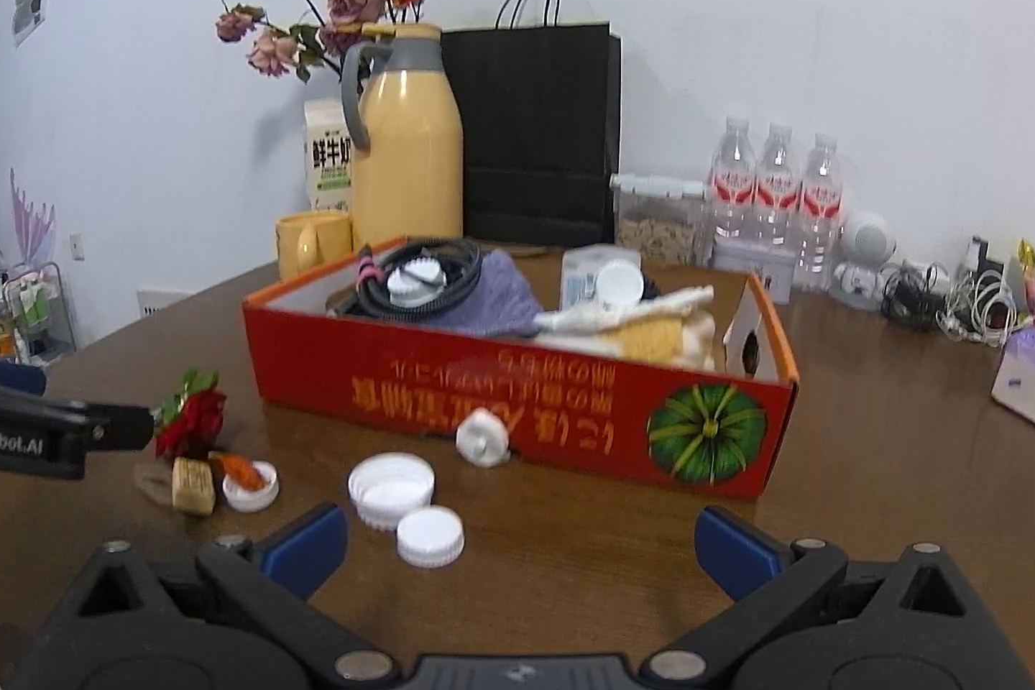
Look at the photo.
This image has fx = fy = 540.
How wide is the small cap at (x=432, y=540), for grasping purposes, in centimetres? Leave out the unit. 3
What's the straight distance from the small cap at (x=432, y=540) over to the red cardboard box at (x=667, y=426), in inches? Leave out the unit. 5
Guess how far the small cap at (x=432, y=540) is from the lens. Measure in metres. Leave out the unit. 0.22
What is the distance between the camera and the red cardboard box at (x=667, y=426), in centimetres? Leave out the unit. 25
